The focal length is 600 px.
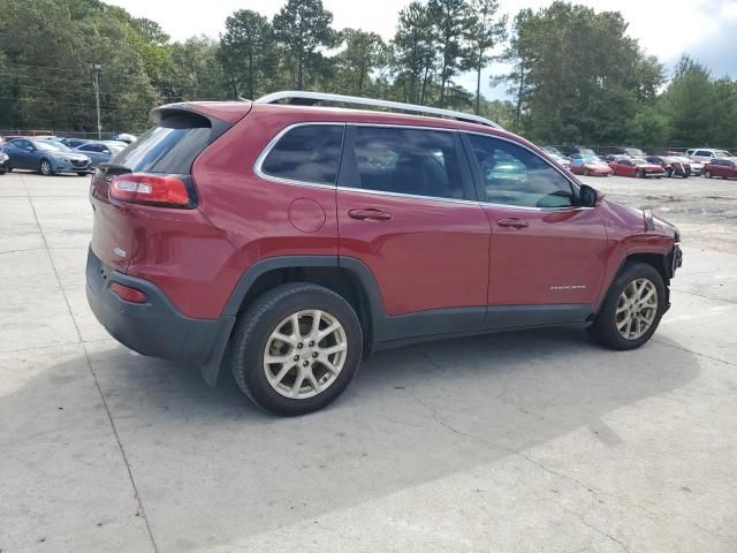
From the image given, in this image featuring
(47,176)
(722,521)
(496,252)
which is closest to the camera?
(722,521)

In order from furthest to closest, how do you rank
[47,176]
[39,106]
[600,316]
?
[39,106], [47,176], [600,316]

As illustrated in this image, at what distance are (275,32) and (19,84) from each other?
28717 mm

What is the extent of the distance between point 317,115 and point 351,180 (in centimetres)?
43

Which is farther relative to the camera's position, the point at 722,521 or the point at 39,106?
the point at 39,106

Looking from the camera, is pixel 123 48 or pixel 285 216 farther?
pixel 123 48

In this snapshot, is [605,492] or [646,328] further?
[646,328]

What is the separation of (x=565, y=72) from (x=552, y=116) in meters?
5.05

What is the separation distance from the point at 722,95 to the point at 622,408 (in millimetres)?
71052

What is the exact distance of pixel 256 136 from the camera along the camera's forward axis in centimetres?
337

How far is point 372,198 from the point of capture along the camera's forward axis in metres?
3.64

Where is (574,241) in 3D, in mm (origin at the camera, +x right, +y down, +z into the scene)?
(1523, -260, 4465)

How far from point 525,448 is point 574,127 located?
67.1 metres

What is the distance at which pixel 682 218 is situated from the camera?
16.3 meters

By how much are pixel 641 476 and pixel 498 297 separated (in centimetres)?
152

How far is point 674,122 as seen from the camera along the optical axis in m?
63.5

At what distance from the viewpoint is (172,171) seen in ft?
10.6

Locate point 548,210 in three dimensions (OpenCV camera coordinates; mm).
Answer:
(1317, -484, 4406)

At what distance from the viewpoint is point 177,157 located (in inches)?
130

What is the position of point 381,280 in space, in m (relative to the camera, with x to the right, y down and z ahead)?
(0.08, 0.02, 3.70)

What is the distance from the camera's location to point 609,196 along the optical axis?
77.5 ft

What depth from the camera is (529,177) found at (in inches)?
173

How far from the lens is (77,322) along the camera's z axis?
5180mm
